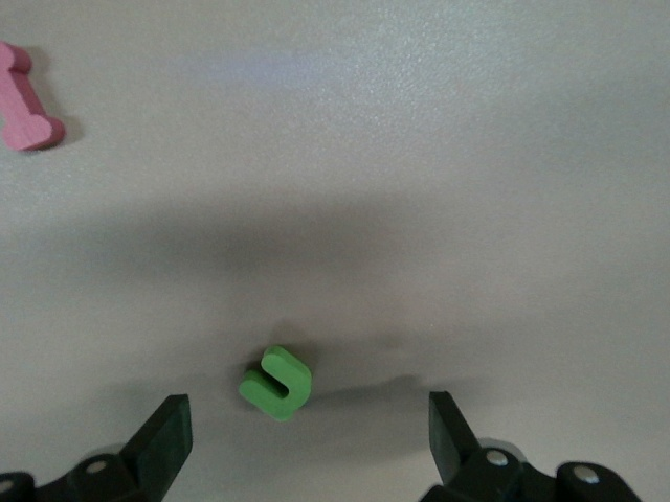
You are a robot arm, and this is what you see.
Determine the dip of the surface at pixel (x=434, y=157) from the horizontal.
0 deg
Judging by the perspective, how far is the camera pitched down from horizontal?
76 deg
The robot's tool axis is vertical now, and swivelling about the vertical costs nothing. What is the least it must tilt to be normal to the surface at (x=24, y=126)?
1 deg
